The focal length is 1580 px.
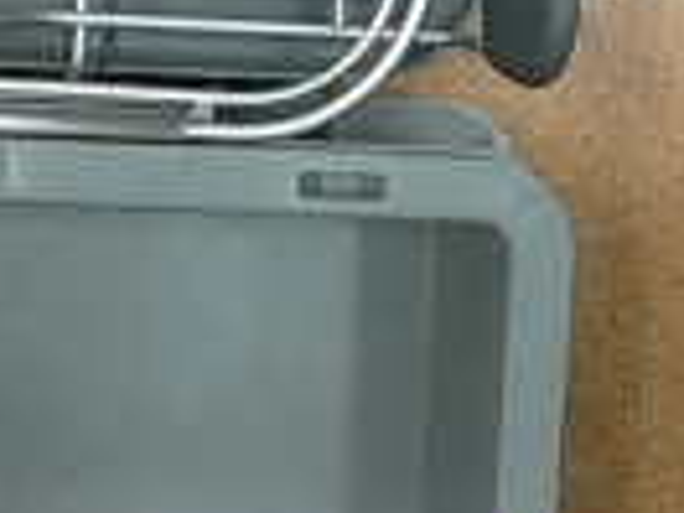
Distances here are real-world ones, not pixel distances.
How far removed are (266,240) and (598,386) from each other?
141 mm

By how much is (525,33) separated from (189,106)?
0.089 m

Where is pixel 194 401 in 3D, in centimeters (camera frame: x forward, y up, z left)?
(50.7, -4.6, 4.7)

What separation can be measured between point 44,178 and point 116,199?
1.8 cm

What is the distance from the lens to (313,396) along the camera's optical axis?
1.665 ft

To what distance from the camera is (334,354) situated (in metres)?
0.505

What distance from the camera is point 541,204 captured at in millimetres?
376

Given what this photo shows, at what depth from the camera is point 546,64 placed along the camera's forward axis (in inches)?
14.06

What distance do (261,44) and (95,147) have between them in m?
0.099

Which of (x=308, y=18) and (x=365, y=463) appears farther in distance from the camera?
(x=365, y=463)

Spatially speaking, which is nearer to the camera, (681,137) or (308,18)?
(308,18)

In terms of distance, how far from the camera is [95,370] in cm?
50.3

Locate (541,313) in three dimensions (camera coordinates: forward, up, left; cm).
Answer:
(38.2, -1.4, -4.8)

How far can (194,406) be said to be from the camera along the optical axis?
0.507 meters

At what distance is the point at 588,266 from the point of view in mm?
551

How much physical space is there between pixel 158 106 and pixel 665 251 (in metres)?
0.222

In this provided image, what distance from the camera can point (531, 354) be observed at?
0.385m

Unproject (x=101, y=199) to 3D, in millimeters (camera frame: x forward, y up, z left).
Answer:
(372, 13, 57)

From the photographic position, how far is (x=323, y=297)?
1.641 ft

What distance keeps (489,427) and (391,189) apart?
0.071 metres
